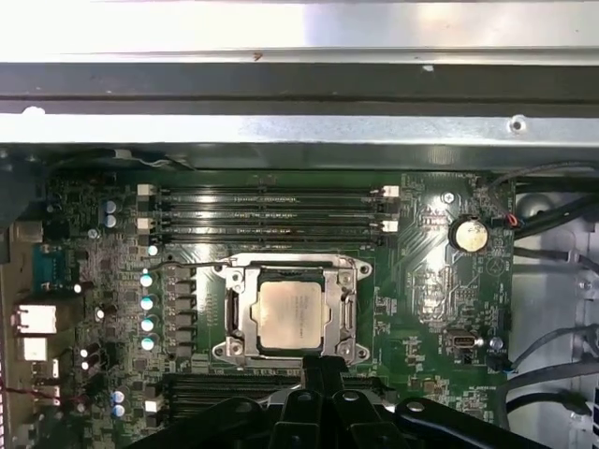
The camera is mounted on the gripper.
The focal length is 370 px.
depth of the coin battery near x=468, y=234
[A] 234 mm [B] 128 mm
Answer: A
What's the as-the-crow-flies distance from the cpu near x=293, y=314 to the metal-framed socket near x=244, y=314?
[A] 62 mm [B] 31 mm
Answer: B
What distance separates the metal-framed socket near x=244, y=314 from the camera?
[A] 110 mm [B] 238 mm
Answer: B
Relative to the camera, is pixel x=223, y=383 farther off than pixel x=345, y=394?
[A] No [B] Yes
Answer: B
Give me the depth of the cpu near x=293, y=314.
[A] 236 mm [B] 152 mm
Answer: A
Straight-line distance, the coin battery near x=468, y=234 to pixel x=176, y=240?
[A] 187 mm [B] 131 mm [C] 92 mm
Answer: A
How far away from the viewer does pixel x=176, y=240 sit?
[A] 169 mm [B] 240 mm
Answer: B
What's the depth of pixel x=204, y=18 in this frame?
[A] 499 mm [B] 254 mm
Answer: B
